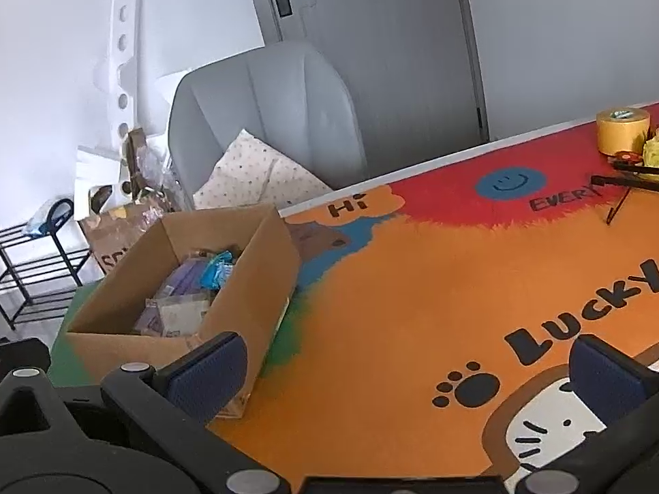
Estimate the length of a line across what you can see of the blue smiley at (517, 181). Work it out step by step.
True size: about 9.5 cm
Opposite edges: (476, 189), (546, 177)
Size in pixels = sqrt((546 - 476)^2 + (189 - 177)^2) = 71 px
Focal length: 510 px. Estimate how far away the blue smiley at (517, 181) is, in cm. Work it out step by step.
Distance from the camera = focal length * true size / size in pixels = 510 * 9.5 / 71 = 68.2 cm
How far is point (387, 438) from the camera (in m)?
0.35
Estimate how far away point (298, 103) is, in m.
1.23
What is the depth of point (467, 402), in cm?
37.0
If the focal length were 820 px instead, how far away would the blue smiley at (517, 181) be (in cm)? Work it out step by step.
Distance from the camera = focal length * true size / size in pixels = 820 * 9.5 / 71 = 109.7 cm
